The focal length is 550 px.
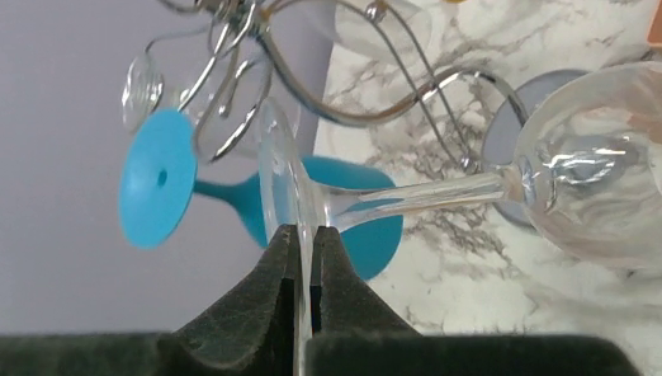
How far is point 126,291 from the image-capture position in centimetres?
70.9

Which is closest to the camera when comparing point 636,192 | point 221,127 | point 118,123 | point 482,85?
point 636,192

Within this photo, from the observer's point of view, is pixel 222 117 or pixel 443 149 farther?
pixel 443 149

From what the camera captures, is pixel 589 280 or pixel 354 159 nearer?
pixel 589 280

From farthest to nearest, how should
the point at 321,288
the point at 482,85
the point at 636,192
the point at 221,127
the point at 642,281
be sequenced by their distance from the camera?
the point at 482,85 → the point at 642,281 → the point at 221,127 → the point at 636,192 → the point at 321,288

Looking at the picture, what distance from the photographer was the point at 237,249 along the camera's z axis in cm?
79.7

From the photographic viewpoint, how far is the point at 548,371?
33 millimetres

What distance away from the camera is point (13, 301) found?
636 millimetres

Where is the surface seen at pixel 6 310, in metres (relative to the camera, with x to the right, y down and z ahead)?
(-0.371, 0.140, 0.632)

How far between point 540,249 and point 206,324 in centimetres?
44.6

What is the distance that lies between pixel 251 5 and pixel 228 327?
252 millimetres

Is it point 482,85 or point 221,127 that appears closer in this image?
point 221,127

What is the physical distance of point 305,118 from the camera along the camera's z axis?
2.820 feet

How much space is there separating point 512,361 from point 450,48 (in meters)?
0.628

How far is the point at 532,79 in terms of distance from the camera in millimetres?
499

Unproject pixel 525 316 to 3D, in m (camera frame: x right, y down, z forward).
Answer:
(0.168, 0.111, 0.478)

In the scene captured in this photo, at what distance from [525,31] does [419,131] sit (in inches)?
6.31

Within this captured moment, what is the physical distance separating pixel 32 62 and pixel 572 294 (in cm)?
62.9

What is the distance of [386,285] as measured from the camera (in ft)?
2.060

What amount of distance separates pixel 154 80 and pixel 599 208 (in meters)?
0.291

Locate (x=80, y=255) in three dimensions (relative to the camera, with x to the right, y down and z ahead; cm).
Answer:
(-30.7, 8.3, 67.7)

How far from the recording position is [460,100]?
0.595 metres

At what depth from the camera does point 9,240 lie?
633 millimetres
